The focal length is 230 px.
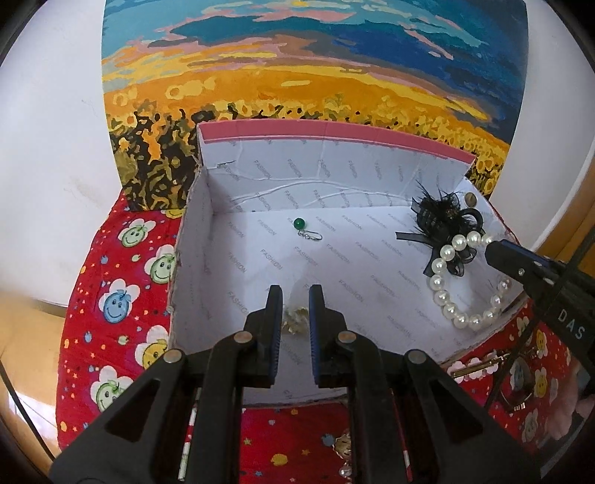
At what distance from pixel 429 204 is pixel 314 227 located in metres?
0.115

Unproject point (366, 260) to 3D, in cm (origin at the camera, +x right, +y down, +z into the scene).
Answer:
(5.9, 1.9, 17.9)

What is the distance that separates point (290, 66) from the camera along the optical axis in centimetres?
13.9

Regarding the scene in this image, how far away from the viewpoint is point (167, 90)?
0.133m

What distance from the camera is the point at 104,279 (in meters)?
0.140

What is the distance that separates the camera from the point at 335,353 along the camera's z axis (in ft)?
0.241

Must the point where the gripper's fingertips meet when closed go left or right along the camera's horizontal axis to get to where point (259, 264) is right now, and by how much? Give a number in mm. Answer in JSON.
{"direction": "left", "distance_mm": 25}

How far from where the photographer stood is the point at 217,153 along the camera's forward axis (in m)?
0.156

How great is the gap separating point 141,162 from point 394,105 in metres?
0.236

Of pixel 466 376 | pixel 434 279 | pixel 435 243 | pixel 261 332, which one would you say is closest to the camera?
pixel 261 332

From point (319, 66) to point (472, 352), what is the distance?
25.7cm

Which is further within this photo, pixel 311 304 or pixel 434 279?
pixel 434 279

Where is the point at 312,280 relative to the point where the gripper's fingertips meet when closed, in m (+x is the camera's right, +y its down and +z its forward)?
(0.013, -0.004, 0.031)

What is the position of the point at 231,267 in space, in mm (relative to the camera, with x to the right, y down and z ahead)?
(-47, 22, 164)

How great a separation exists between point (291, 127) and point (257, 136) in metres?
0.026

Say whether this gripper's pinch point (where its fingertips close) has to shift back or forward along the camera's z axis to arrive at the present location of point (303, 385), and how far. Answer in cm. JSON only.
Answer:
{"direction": "back", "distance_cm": 1.8}

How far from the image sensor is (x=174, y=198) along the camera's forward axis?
0.199 m

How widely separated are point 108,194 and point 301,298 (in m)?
0.288

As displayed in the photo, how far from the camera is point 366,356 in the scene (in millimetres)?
66

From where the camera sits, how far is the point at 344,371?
0.215 feet

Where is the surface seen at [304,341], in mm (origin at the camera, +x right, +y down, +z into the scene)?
(7, 64, 131)

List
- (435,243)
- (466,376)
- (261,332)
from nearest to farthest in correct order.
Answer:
(261,332), (466,376), (435,243)

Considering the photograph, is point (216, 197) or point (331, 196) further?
point (331, 196)

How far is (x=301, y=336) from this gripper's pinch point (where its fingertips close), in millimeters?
27

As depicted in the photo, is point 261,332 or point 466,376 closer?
point 261,332

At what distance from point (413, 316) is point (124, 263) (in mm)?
236

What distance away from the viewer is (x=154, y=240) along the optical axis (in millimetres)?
176
